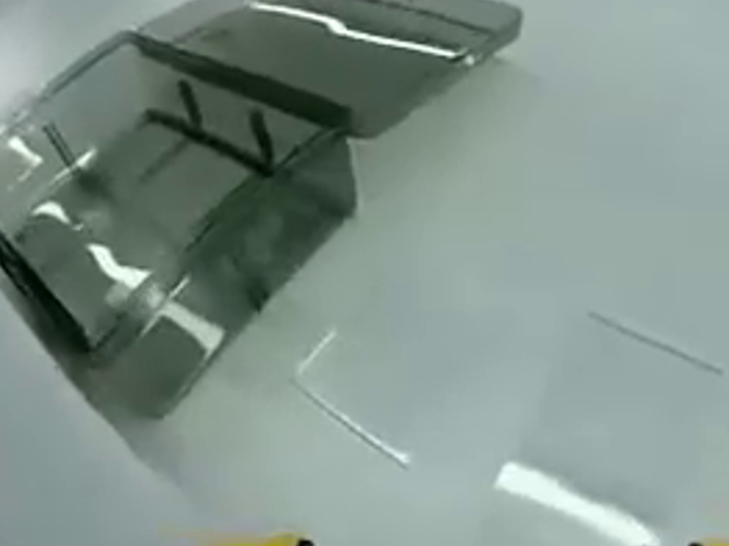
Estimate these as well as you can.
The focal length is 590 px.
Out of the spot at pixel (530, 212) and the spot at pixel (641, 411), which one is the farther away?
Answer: the spot at pixel (530, 212)
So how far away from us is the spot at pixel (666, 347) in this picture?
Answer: 170 millimeters
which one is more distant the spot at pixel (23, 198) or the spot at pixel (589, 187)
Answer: the spot at pixel (23, 198)
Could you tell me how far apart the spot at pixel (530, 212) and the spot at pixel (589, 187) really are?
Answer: 28 millimeters
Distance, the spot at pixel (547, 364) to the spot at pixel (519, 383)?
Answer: 11 millimeters
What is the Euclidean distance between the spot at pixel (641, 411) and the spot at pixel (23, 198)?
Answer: 288 millimeters
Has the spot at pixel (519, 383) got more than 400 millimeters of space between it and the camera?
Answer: no
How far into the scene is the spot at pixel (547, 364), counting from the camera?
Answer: 175 millimeters
